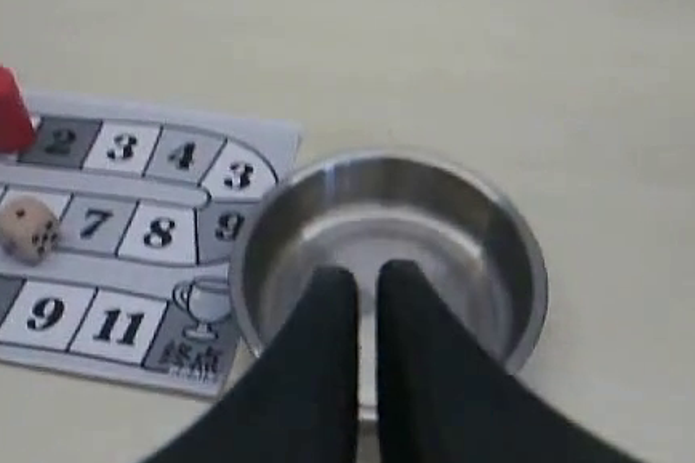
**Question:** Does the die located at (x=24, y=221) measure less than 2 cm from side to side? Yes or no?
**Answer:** no

